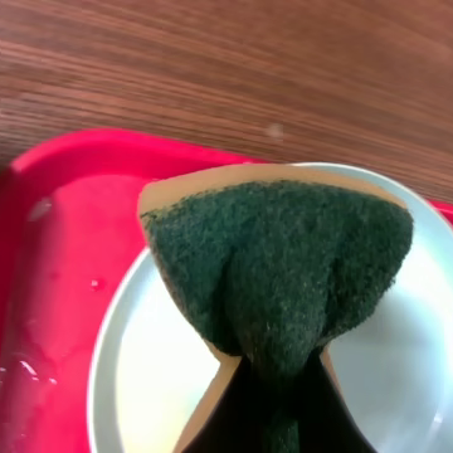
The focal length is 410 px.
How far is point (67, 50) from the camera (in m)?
0.16
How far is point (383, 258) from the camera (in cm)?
8.5
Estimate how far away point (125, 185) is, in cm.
16.8
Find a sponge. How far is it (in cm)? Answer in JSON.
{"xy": [278, 239], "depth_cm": 7.7}
